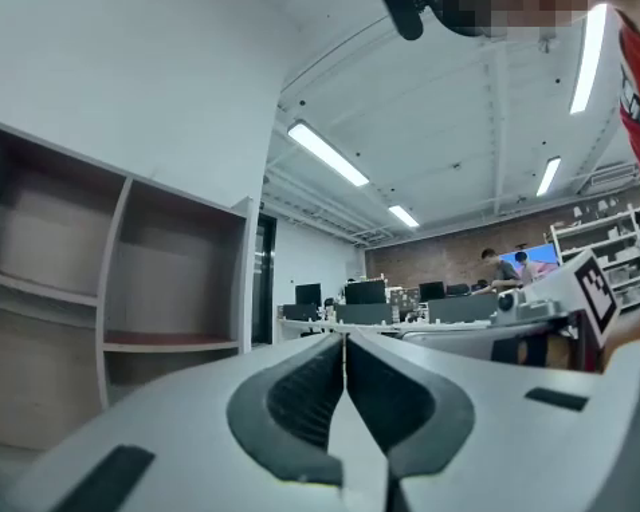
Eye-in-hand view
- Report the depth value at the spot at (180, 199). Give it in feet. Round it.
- 1 ft
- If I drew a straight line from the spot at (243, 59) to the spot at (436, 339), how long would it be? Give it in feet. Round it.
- 4 ft
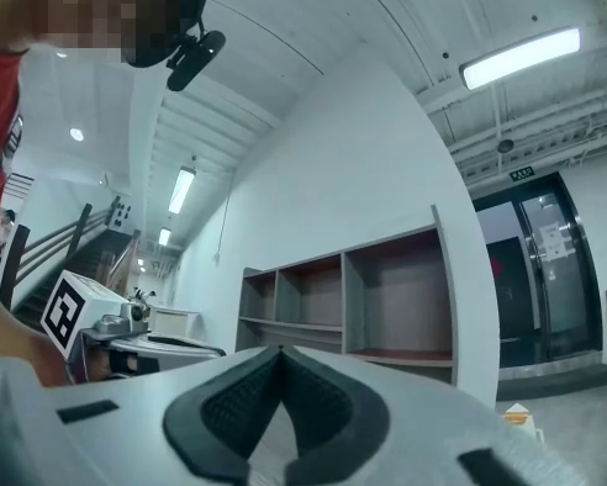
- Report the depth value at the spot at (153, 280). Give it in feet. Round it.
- 14 ft
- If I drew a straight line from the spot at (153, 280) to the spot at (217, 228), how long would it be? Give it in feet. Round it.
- 14 ft
